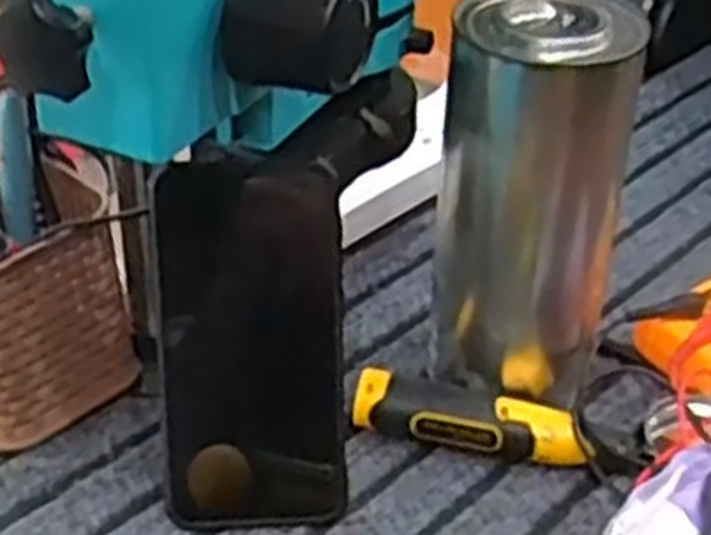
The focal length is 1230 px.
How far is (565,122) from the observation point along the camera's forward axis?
0.54m

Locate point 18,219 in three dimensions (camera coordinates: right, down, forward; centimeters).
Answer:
(-16.6, -2.4, 60.4)

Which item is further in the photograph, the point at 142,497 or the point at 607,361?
the point at 607,361

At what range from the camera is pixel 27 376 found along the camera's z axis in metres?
0.57

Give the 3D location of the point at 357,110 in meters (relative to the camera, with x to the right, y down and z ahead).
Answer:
(0.001, -0.074, 0.578)

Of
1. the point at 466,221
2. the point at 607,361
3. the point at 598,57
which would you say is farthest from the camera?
the point at 607,361

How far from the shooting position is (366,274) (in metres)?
0.72

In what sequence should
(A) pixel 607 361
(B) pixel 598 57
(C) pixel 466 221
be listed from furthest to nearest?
(A) pixel 607 361, (C) pixel 466 221, (B) pixel 598 57

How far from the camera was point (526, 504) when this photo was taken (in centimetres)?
57.2

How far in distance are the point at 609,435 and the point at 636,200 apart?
242 mm

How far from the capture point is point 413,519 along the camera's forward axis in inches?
22.24

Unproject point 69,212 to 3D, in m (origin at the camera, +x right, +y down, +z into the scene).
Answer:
(-0.146, -0.028, 0.624)

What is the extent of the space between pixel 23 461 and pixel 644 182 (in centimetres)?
44.3

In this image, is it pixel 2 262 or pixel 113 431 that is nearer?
pixel 2 262

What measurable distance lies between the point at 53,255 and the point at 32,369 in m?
0.06

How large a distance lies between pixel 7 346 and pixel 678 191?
45.8cm

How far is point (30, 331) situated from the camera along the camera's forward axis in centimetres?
56.3

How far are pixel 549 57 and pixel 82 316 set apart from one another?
0.815 feet

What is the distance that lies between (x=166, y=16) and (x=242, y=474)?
273 millimetres

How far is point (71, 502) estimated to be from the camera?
1.865ft

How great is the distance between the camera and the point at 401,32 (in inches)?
22.23

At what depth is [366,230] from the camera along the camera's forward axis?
74.9 cm

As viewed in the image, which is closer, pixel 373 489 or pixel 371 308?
pixel 373 489
